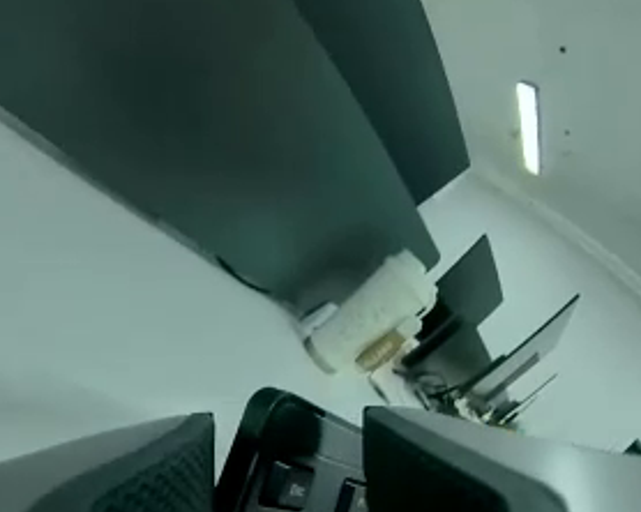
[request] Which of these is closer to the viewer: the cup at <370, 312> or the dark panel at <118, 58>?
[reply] Comparing the cup at <370, 312> and the dark panel at <118, 58>, the smaller distance from the camera belongs to the dark panel.
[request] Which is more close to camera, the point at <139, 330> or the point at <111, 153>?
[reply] When the point at <139, 330> and the point at <111, 153> are compared by distance to the camera, the closer is the point at <139, 330>.
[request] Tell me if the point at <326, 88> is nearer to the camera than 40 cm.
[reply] yes
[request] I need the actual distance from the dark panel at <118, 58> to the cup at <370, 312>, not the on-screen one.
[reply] Between the dark panel at <118, 58> and the cup at <370, 312>, the distance is 40.4 cm.
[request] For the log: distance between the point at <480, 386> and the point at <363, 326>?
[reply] Measured point to point, the point at <480, 386> and the point at <363, 326> are 58.6 cm apart.
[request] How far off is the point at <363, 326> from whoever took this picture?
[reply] The picture puts the point at <363, 326> at a depth of 46.6 cm.
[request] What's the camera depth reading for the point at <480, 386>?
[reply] The point at <480, 386> sits 85.5 cm from the camera.
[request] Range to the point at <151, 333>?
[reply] From the lens, the point at <151, 333> is about 23.2 cm away.
